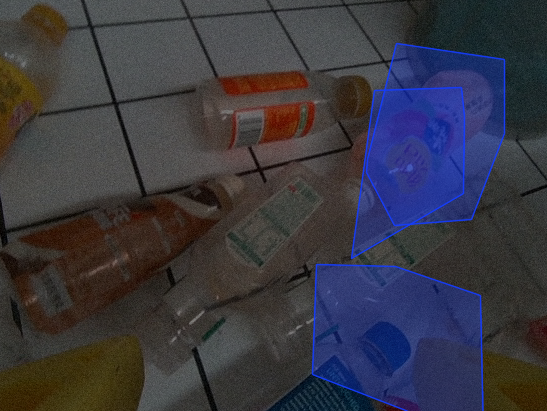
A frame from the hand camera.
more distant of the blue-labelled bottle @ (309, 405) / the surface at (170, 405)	the surface at (170, 405)
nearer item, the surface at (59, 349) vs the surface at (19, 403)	the surface at (19, 403)
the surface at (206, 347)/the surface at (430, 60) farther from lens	the surface at (430, 60)
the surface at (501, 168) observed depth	414 mm
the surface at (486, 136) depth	433 mm
